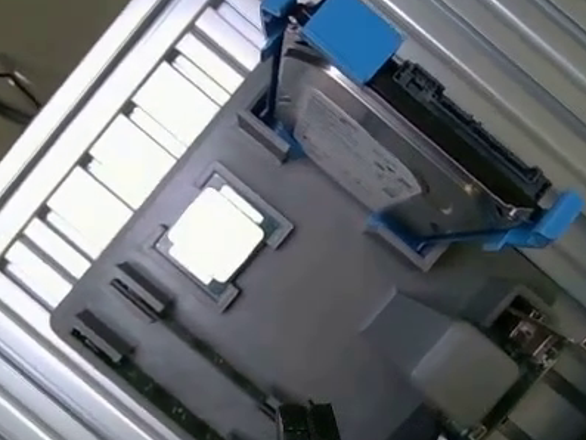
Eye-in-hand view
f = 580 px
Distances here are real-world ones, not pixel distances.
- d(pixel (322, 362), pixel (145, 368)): 10.1 cm
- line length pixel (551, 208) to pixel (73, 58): 115.0 cm
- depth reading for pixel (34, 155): 33.5 cm
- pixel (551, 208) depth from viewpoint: 17.8 cm
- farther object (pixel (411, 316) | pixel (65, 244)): pixel (65, 244)
